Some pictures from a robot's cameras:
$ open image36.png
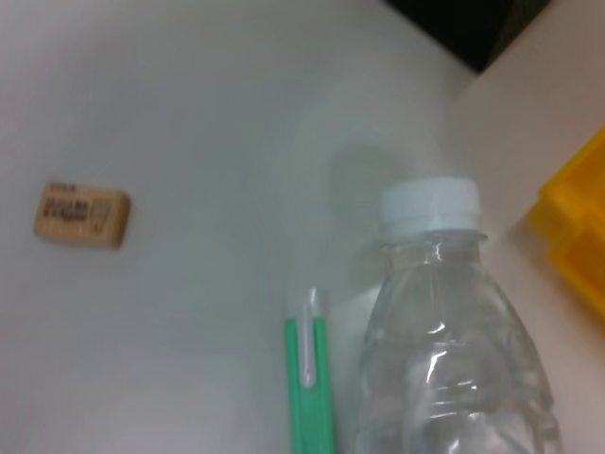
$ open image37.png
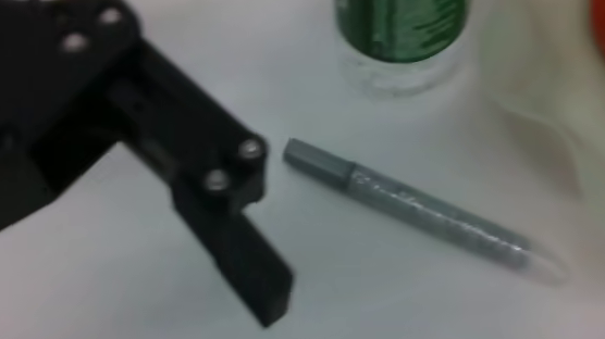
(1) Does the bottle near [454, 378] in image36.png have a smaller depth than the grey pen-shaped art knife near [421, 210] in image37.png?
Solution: Yes
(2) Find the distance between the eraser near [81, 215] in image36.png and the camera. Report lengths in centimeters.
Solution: ~22.8 cm
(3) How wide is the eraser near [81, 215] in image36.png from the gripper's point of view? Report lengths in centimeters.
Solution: ~2.3 cm
